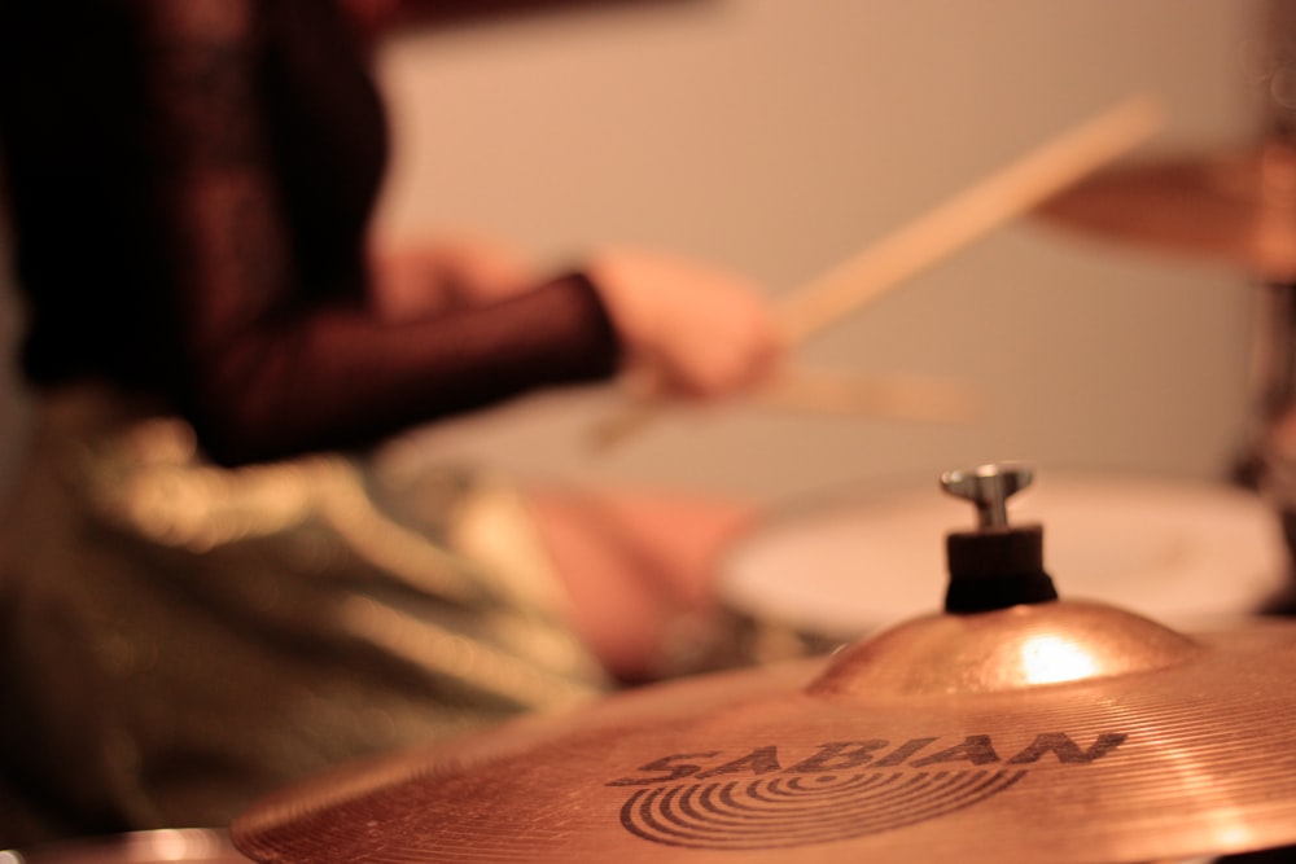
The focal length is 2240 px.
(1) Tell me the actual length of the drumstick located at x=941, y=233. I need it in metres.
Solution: 0.39 m
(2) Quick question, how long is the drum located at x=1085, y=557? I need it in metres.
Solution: 0.31 m
